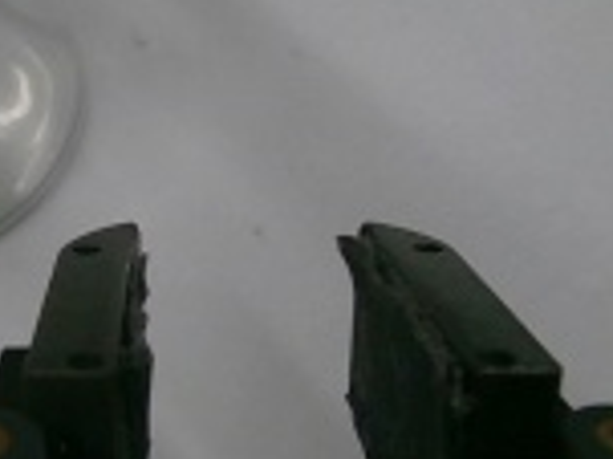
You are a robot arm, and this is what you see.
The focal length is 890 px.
1. With the surface at (x=436, y=355) as zero, what's the depth of the surface at (x=286, y=355) (inches)?
3.3 inches
2. With the surface at (x=237, y=351) as zero, what's the depth of the surface at (x=371, y=34) (inches)?
1.4 inches
3. With the surface at (x=489, y=314) as zero, what's the depth of the surface at (x=554, y=58) (inches)?
4.5 inches
4. camera to the surface at (x=127, y=14) distance pls
In inches, please.
7.7 inches
